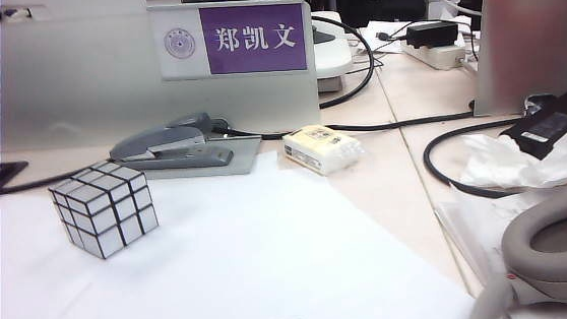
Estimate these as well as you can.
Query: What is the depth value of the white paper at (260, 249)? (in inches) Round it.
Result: Roughly 16 in.
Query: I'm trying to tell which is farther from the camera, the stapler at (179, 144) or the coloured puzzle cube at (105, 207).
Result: The stapler.
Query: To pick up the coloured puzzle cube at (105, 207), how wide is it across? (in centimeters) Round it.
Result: Roughly 8 cm.
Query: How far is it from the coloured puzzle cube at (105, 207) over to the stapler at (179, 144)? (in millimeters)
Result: Roughly 154 mm.
